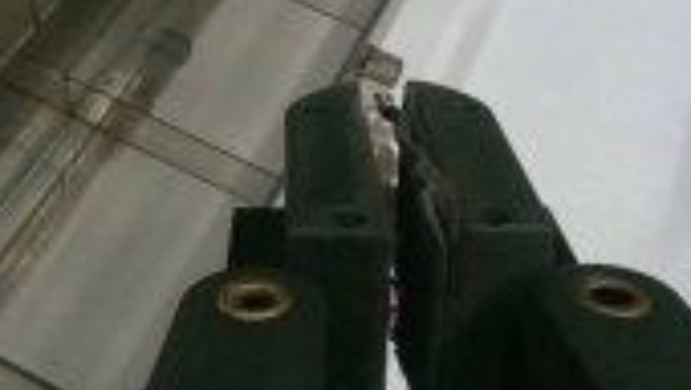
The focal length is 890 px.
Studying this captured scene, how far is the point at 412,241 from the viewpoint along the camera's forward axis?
0.090 meters

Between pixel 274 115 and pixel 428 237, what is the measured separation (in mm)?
213

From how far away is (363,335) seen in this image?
0.079m

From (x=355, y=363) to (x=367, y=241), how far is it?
11mm

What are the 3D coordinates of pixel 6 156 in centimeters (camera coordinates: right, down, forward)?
(-8.4, -1.0, 21.4)

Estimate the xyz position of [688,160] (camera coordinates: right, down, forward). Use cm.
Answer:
(11.5, -1.2, 30.3)

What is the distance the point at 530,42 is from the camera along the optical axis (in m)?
0.323

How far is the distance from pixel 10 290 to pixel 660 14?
25.1 cm

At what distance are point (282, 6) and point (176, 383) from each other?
270mm

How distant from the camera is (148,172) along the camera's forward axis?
27.6 cm

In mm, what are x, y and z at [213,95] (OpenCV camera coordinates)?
(-45, -34, 295)

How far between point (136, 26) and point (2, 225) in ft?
0.231

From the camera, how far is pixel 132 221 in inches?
10.49

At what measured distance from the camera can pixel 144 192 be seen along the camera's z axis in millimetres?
272

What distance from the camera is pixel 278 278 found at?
7.4 centimetres

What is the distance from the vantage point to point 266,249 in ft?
0.296

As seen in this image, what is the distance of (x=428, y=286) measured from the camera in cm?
8.4
